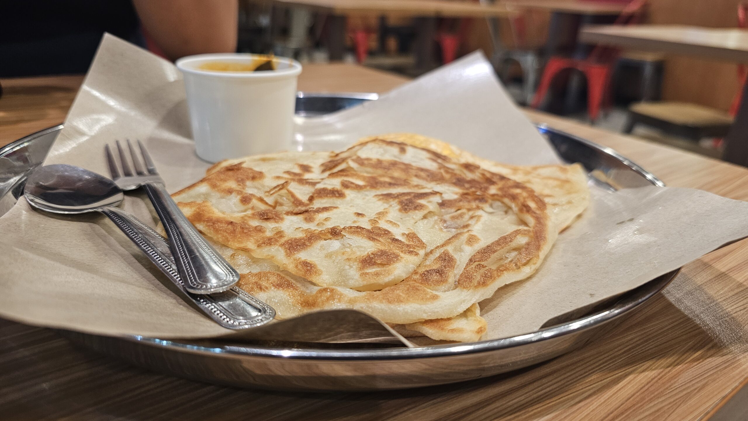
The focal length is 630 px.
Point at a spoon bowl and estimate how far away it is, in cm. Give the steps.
Pixel: (70, 190)
Endpoints: (24, 186), (123, 194)
Span in pixels = √((123 − 24)² + (194 − 186)²) = 99 px
Actual span ≈ 5.3 cm
Depth = focal length × actual span ÷ span in pixels = 630 × 5.3 ÷ 99 = 33.7 cm
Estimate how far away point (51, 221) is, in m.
0.316
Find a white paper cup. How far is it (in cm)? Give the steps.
Pixel: (239, 106)
Endpoints: (187, 99), (293, 114)
Span in pixels = √((293 − 187)² + (114 − 99)²) = 107 px
Actual span ≈ 7.9 cm
Depth = focal length × actual span ÷ span in pixels = 630 × 7.9 ÷ 107 = 46.5 cm
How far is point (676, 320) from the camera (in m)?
0.310
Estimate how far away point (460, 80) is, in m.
0.587
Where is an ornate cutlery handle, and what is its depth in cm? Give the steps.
Pixel: (211, 304)
Endpoints: (99, 209), (258, 325)
Span in pixels = √((258 − 99)² + (325 − 209)²) = 197 px
Actual span ≈ 8.1 cm
Depth = focal length × actual span ÷ span in pixels = 630 × 8.1 ÷ 197 = 25.9 cm
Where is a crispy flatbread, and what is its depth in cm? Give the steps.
Pixel: (384, 228)
Endpoints: (192, 222), (566, 225)
Span in pixels = √((566 − 192)² + (225 − 222)²) = 374 px
Actual span ≈ 20.2 cm
Depth = focal length × actual span ÷ span in pixels = 630 × 20.2 ÷ 374 = 34.0 cm
